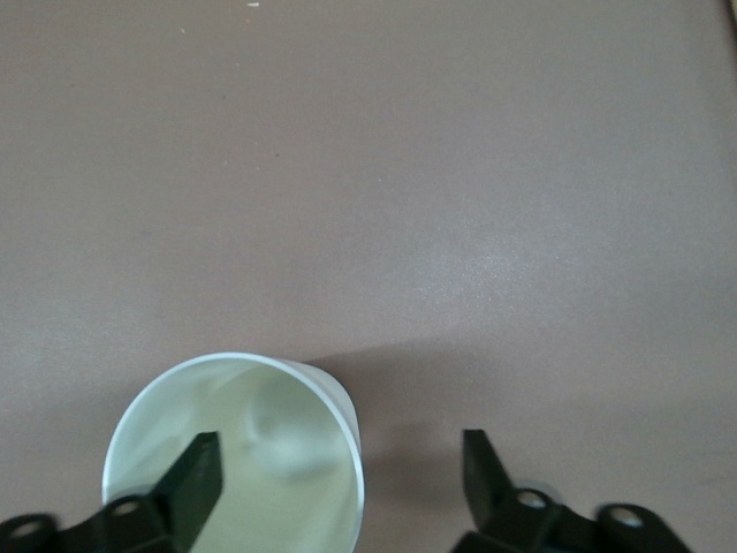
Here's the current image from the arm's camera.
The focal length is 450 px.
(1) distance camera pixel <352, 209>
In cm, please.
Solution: 21.5 cm.
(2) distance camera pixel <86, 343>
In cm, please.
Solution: 21.6 cm.
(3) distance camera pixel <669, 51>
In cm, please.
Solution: 21.3 cm.
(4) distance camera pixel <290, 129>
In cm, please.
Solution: 22.1 cm.
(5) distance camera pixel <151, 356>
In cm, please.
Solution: 21.3 cm.
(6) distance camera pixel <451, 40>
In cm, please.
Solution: 22.1 cm.
